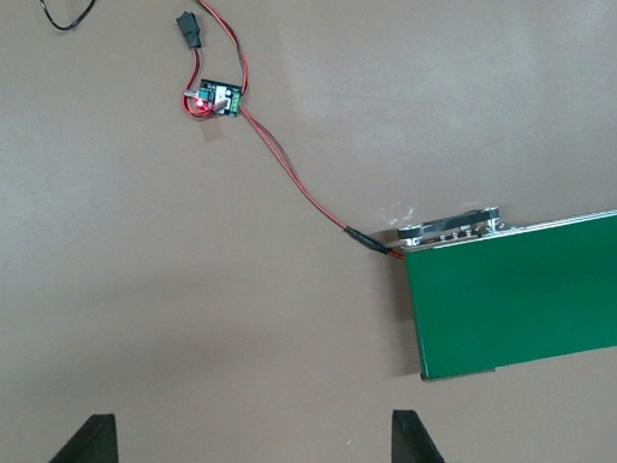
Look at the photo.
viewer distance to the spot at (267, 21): 54.5 cm
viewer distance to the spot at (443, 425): 60.9 cm
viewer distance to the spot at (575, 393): 61.1 cm
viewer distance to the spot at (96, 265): 56.8 cm
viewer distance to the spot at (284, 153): 56.2 cm
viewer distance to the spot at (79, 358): 58.0 cm
